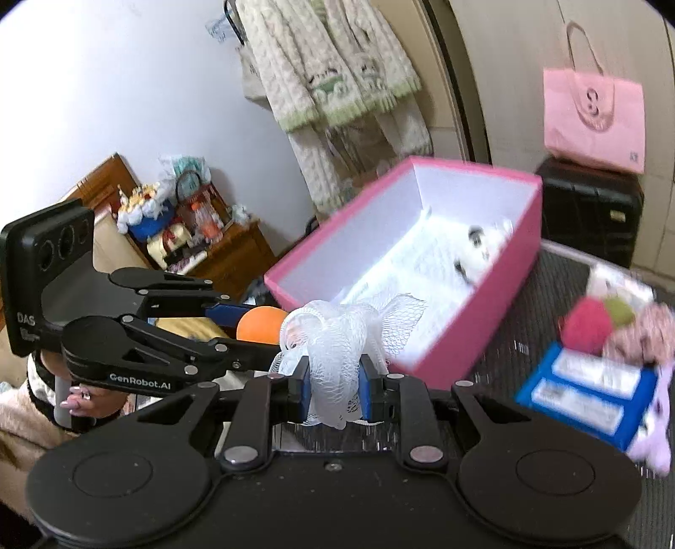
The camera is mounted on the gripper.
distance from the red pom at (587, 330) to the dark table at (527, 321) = 8cm
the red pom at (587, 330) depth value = 23cm
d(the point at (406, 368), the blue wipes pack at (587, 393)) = 17cm
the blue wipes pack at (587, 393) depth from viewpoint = 19cm
